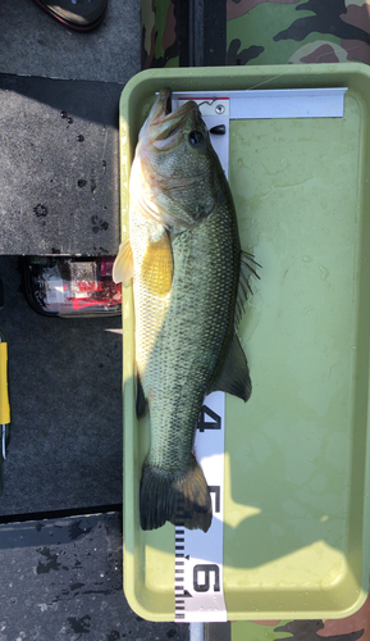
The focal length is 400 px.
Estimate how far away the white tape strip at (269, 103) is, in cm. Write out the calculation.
Endpoints: (171, 105), (343, 102)
Real span ≈ 19.8 cm
Span in the image = √((343 − 171)² + (105 − 102)²) = 172 px
Distance from the camera = focal length × real span / span in the image = 400 × 19.8 / 172 = 46.0 cm
